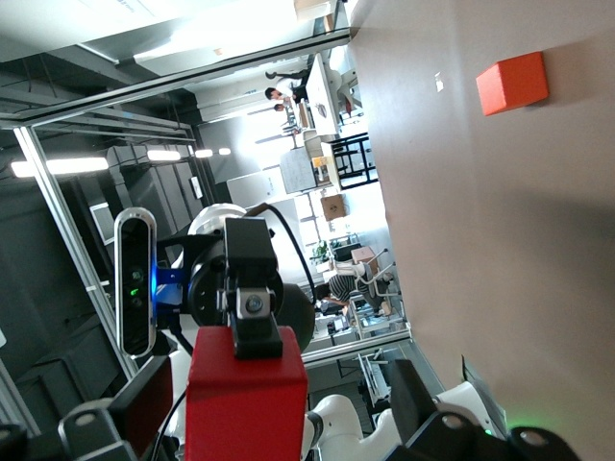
how should u move the fingers to reach the red block @ 513,84 (side, height, depth)
(in centimetres)
right: 22.8 cm, up: 18.9 cm and forward: 24.6 cm
